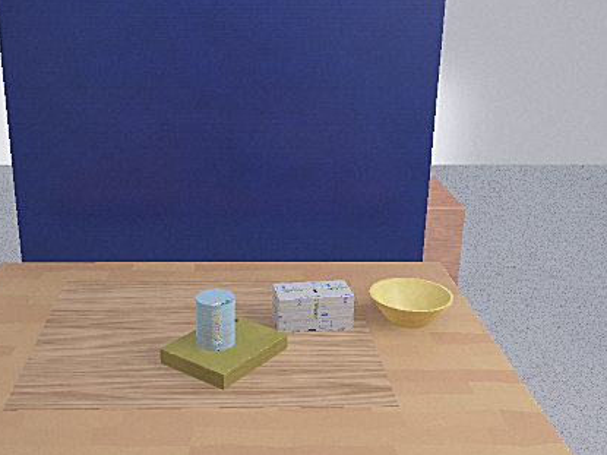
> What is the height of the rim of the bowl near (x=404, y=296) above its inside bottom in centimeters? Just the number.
4.0
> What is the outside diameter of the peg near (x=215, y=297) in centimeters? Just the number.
5.3
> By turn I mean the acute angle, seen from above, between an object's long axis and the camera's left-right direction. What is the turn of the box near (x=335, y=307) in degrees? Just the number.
12
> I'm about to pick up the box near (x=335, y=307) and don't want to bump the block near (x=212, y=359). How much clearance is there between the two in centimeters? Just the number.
2.8
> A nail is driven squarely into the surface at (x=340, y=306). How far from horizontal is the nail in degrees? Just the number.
0
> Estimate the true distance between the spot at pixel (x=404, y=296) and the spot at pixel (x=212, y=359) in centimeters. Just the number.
36.1
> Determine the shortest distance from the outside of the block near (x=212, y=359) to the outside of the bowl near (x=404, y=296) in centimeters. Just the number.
15.2
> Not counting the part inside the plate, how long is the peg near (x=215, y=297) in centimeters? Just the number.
6.7
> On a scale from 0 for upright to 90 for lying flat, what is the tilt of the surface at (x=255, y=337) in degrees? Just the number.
90
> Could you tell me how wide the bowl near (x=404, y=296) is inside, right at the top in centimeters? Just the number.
11.6
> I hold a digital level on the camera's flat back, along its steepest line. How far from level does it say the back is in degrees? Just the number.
71
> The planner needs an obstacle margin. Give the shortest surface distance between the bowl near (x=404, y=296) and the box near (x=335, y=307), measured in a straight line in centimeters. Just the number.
3.3
